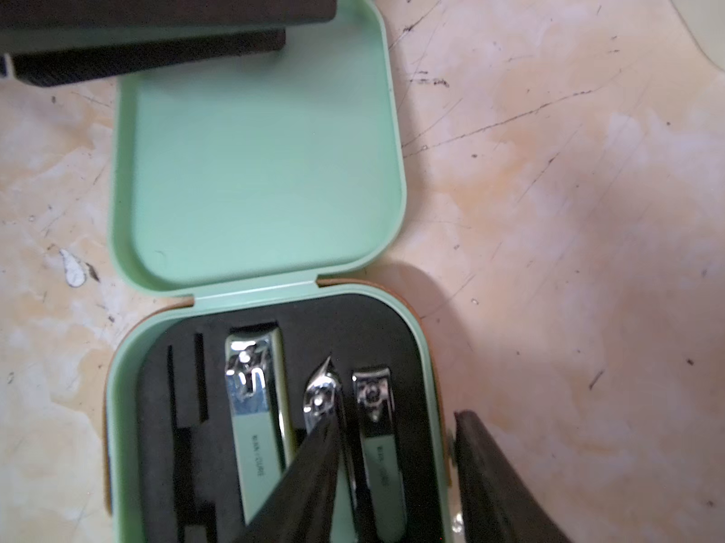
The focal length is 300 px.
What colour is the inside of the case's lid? The inside of the lid is mint green.
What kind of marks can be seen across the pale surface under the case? Dark scratches and specks
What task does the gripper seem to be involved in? It seems to be picking up or putting away grooming tools in a manicure set case.
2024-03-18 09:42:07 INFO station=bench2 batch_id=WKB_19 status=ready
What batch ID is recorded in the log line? The batch ID recorded is WKB_19.
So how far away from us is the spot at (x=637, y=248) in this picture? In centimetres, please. 10.5 centimeters
